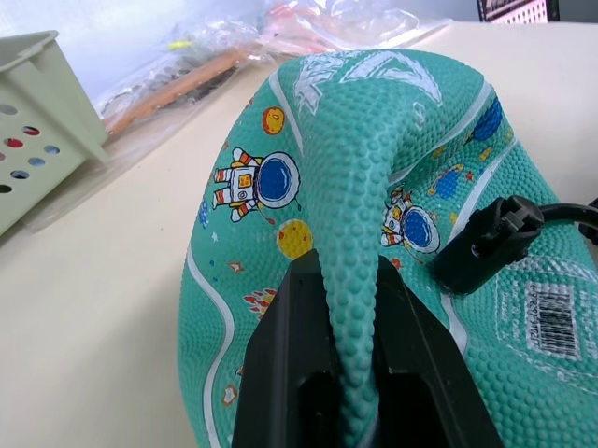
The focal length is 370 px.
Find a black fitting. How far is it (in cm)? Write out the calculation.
Pixel: (485, 243)
Opposite edges: (435, 277), (537, 208)
Size in pixels = sqrt((537 - 435)^2 + (277 - 208)^2) = 123 px
Actual size ≈ 3.8 cm
Distance from the camera = focal length * actual size / size in pixels = 370 * 3.8 / 123 = 11.4 cm
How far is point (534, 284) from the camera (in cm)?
12.6
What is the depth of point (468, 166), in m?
0.14
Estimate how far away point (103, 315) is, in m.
0.24
